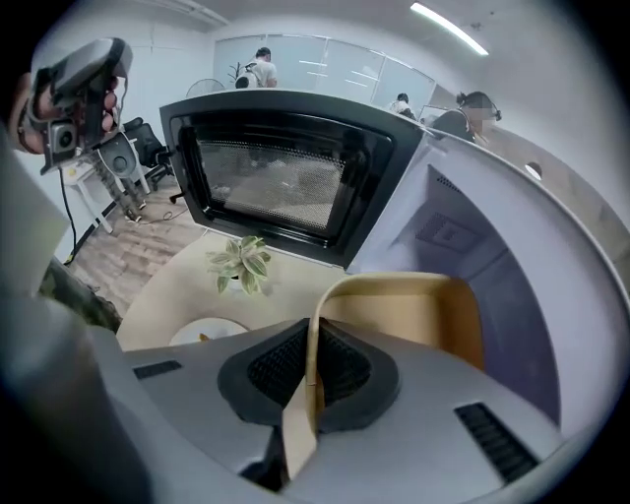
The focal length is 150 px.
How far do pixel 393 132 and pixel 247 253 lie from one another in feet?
0.803

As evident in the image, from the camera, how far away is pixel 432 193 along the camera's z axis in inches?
6.07

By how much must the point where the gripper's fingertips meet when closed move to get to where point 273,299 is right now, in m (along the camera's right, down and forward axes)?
(-0.068, 0.038, 0.144)

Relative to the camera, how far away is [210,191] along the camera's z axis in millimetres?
240

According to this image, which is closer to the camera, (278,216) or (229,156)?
(229,156)

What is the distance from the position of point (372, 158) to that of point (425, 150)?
0.060 m

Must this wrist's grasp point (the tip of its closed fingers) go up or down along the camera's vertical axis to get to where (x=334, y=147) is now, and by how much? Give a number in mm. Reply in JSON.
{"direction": "up", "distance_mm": 173}

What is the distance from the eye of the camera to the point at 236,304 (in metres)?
0.227

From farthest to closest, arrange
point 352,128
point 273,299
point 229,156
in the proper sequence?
point 273,299
point 229,156
point 352,128

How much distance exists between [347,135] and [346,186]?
0.066 metres

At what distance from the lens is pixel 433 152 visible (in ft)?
0.381

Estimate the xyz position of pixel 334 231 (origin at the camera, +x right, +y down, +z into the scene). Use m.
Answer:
(0.032, -0.029, 0.257)

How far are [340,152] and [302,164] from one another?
0.173 ft

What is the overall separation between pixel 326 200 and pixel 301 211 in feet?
0.157

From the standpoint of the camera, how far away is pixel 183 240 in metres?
1.139

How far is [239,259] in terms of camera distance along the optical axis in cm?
21.3

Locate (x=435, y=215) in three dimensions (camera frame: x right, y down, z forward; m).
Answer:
(0.179, -0.050, 0.186)

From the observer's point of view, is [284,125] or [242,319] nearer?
[284,125]

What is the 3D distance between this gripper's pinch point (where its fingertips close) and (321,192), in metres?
0.171

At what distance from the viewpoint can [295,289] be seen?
0.270m

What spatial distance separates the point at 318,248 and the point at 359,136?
0.627 feet

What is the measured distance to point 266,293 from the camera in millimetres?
254

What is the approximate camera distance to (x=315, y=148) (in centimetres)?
16.4

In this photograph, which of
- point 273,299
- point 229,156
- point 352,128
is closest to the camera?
point 352,128

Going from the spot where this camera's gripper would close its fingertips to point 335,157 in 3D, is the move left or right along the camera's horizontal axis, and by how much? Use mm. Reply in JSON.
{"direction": "right", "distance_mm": 31}

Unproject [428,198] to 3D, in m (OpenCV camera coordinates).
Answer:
(0.146, -0.065, 0.162)

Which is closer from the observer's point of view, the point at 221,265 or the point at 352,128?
the point at 352,128
